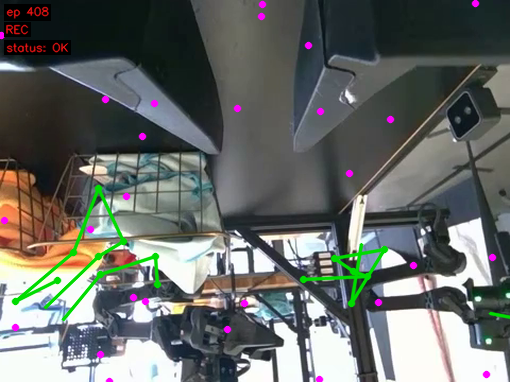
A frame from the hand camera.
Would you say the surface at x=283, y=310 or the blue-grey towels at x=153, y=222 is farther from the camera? the surface at x=283, y=310
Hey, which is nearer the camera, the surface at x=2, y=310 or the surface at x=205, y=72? the surface at x=205, y=72
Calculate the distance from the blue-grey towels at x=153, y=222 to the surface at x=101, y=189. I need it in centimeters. 9.3 centimetres
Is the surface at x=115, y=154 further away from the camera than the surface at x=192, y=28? yep
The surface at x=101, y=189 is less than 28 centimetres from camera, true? nope
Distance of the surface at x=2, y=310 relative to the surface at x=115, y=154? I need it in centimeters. 521.6 centimetres
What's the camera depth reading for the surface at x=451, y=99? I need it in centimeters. 38.9 centimetres
